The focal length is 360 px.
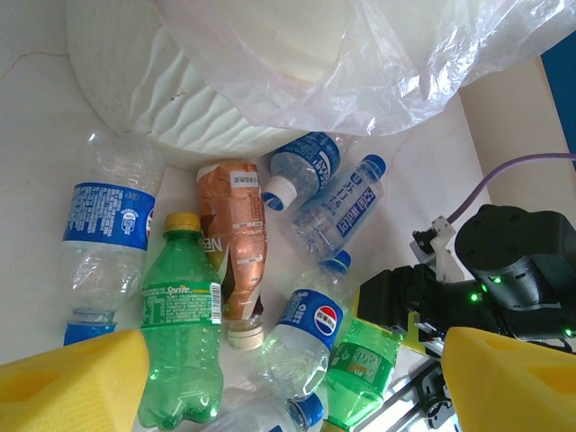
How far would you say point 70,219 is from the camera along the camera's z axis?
0.242 meters

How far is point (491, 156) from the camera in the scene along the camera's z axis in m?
0.722

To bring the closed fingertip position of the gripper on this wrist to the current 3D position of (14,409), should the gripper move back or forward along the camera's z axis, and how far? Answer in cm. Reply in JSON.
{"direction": "back", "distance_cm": 3.5}

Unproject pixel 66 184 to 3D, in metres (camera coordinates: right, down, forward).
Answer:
(-0.176, -0.025, 0.278)

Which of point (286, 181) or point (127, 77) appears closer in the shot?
point (127, 77)

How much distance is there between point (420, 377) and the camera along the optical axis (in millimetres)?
464

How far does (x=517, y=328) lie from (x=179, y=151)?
0.303 metres

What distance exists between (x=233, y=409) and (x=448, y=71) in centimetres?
31.8

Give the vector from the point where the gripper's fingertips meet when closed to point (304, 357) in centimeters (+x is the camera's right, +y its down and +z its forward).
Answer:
(1.2, 8.9, 21.3)

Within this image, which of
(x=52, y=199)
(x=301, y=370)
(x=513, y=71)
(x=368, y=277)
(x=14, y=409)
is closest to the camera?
(x=14, y=409)

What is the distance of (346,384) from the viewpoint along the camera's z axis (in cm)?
34.5

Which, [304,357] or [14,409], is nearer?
[14,409]

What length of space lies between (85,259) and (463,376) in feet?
0.758

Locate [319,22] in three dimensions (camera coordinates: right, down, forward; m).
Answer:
(0.011, -0.066, 0.121)

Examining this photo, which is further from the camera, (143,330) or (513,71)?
(513,71)

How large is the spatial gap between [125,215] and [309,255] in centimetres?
20.3

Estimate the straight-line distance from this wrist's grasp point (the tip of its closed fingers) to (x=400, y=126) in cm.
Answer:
10.6

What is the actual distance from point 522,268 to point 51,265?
335 millimetres

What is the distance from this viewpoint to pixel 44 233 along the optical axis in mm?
263

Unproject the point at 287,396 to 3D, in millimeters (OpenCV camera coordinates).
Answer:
(-1, 165, 321)

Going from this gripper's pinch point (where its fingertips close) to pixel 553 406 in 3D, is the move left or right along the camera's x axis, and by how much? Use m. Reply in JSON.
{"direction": "right", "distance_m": 0.041}

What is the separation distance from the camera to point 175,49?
0.590 ft

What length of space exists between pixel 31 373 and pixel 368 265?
1.357 feet

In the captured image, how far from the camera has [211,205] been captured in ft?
0.987

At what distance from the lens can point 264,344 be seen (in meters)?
0.321

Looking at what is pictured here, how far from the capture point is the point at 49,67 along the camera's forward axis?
11.30 inches

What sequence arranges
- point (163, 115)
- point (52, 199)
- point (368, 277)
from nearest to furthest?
1. point (163, 115)
2. point (52, 199)
3. point (368, 277)
